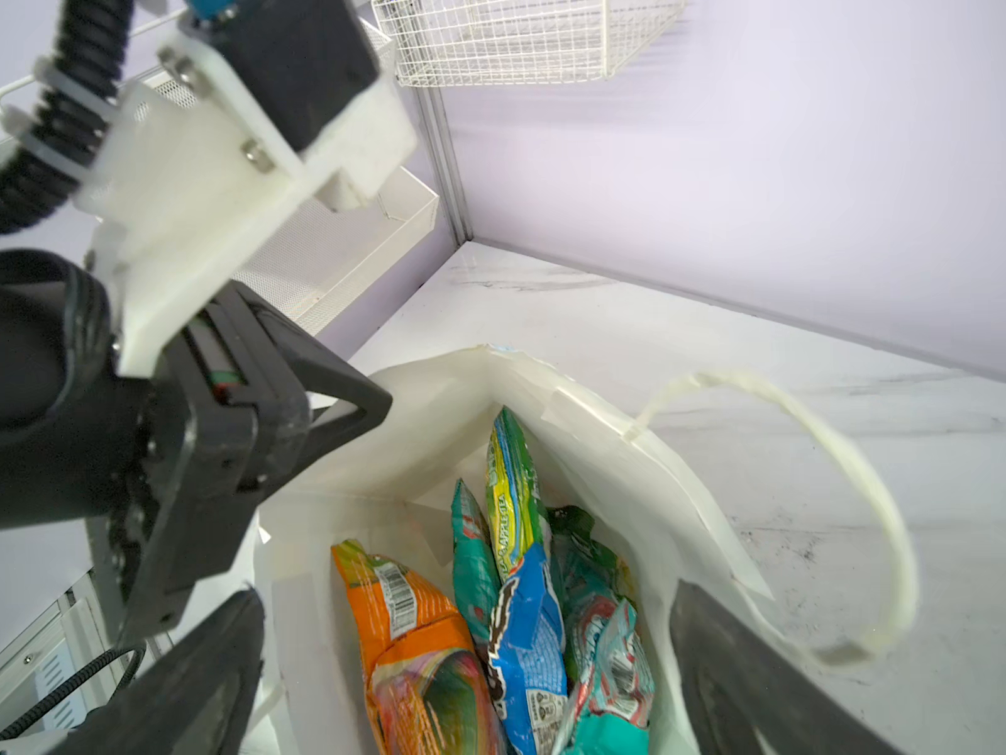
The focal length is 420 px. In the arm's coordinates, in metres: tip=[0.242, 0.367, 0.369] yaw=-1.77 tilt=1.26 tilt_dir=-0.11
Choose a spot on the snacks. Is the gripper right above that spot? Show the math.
Snacks: at (523, 628)
Going straight down, the gripper lands at: (544, 716)
Offset right in the image ≈ -0.001 m
Offset up in the image ≈ 0.027 m
Image right, in the arm's axes = (cos(yaw), sin(yaw)) = (cos(-1.77), sin(-1.77)) = (-0.198, -0.980)
Image up, in the arm's axes = (-sin(yaw), cos(yaw)) = (0.980, -0.198)
Move = offset right × image right + offset up × image up = -0.001 × (-0.198, -0.980) + 0.027 × (0.980, -0.198) = (0.027, -0.004) m
Target = tip + move = (0.242, 0.367) + (0.027, -0.004) = (0.269, 0.363) m
Length of the move = √(0.027² + (-0.004)²) = 0.027 m
Lined up (within 0.02 m)? 0.027 ≥ 0.02, so no
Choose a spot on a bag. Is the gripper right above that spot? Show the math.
Bag: at (583, 419)
Going straight down, the gripper lands at: (544, 716)
Offset right in the image ≈ 0.042 m
Offset up in the image ≈ 0.086 m
Image right, in the arm's axes = (cos(yaw), sin(yaw)) = (cos(-1.77), sin(-1.77)) = (-0.198, -0.980)
Image up, in the arm's axes = (-sin(yaw), cos(yaw)) = (0.980, -0.198)
Move = offset right × image right + offset up × image up = 0.042 × (-0.198, -0.980) + 0.086 × (0.980, -0.198) = (0.076, -0.058) m
Target = tip + move = (0.242, 0.367) + (0.076, -0.058) = (0.318, 0.309) m
Length of the move = √(0.076² + (-0.058)²) = 0.096 m
Lined up (within 0.02 m)? 0.096 ≥ 0.02, so no
